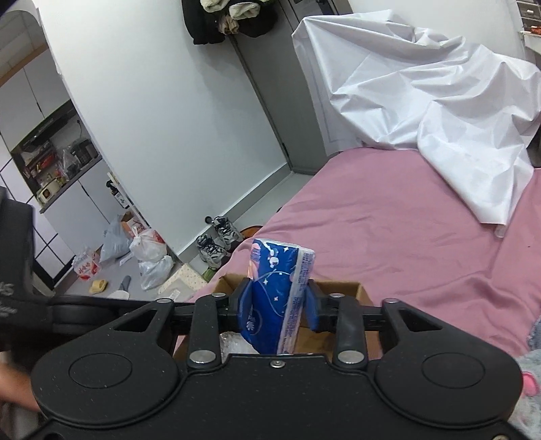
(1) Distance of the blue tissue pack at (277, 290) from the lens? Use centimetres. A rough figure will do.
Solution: 12 centimetres.
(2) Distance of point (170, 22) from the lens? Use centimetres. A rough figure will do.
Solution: 93 centimetres.
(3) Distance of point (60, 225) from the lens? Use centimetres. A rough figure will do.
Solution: 172 centimetres.
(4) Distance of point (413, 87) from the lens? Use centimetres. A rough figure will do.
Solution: 50 centimetres.
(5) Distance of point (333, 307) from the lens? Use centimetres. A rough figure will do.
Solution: 10 centimetres.
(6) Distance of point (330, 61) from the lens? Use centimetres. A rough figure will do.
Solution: 51 centimetres.
